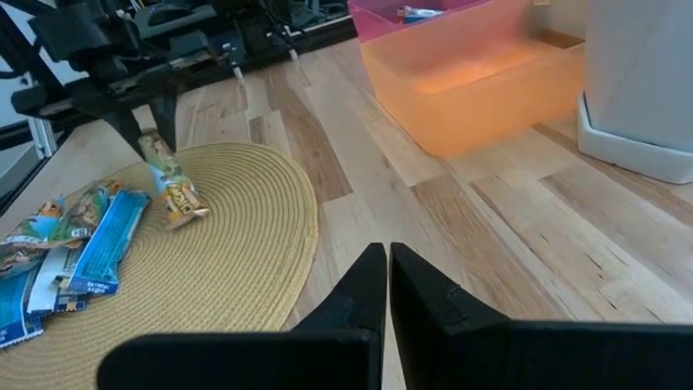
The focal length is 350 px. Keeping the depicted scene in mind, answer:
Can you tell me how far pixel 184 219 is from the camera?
322 mm

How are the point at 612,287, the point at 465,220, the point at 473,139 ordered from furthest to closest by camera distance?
the point at 473,139 > the point at 465,220 > the point at 612,287

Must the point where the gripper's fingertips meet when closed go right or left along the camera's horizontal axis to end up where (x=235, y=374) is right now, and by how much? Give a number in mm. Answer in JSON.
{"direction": "left", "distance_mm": 24}

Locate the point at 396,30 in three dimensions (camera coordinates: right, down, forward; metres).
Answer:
(0.042, -0.198, 0.420)

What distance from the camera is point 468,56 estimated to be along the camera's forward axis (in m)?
0.464

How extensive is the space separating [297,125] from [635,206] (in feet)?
1.116

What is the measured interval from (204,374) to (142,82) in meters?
0.373

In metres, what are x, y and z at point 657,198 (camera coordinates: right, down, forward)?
(0.197, 0.000, 0.235)

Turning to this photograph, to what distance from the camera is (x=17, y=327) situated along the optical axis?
0.260 m

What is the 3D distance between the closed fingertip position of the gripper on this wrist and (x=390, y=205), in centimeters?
17.8

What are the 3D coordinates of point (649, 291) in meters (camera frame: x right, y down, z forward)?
(0.153, 0.050, 0.189)

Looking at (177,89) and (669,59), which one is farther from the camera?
(177,89)

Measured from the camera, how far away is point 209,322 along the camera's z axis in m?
0.236

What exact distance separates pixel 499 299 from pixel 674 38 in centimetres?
17.8

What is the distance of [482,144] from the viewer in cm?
32.2

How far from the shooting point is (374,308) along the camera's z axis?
6.7cm

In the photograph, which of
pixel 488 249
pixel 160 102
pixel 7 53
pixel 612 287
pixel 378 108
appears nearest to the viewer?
pixel 612 287

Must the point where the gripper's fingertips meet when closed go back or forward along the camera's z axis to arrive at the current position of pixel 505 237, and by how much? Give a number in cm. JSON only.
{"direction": "forward", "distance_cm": 12.8}

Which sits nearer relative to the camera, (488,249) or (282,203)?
(488,249)

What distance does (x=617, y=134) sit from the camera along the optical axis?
0.260m

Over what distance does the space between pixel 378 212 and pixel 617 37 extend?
0.197 m

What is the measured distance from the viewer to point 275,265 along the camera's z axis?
0.860 feet

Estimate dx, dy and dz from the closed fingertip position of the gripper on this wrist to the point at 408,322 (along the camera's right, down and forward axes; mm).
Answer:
(0, 9, -31)

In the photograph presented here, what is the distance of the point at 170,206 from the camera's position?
32.3cm

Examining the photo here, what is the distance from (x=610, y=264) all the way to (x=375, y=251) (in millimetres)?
177

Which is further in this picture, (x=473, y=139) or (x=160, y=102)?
(x=160, y=102)

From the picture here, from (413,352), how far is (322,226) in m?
0.213
